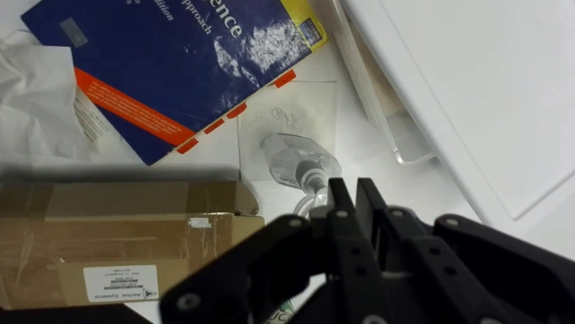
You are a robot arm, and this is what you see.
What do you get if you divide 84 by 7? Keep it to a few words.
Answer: It's 12
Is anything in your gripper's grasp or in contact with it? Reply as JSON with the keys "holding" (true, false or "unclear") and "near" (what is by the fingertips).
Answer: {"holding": "unclear", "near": "top of a clear bottle"}
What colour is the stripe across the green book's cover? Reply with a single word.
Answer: Blue-book
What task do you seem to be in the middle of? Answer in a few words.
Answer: Probably picking up or placing a bottle
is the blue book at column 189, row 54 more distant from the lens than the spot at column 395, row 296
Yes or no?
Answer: yes
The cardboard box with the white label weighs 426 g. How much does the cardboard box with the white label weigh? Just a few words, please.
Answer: 426 g
